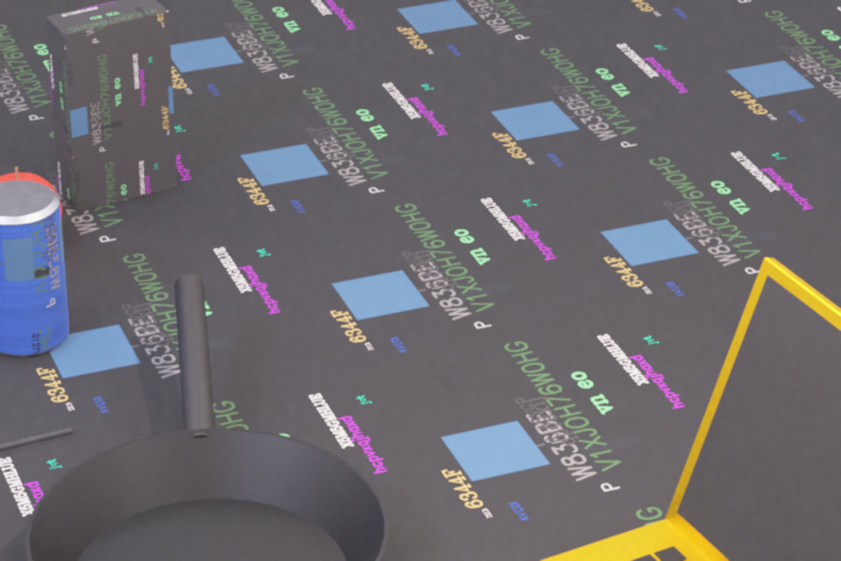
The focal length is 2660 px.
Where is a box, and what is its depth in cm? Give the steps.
Location: (112, 102)
Opposite edges: (53, 109), (172, 101)
Apparent size = sqrt((172 - 53)**2 + (109 - 101)**2) = 119 px
True size ~ 9.9 cm
Distance = focal length * true size / apparent size = 2660 * 9.9 / 119 = 221.3 cm
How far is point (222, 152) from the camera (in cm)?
231.7
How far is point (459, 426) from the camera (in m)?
1.946
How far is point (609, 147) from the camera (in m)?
2.327
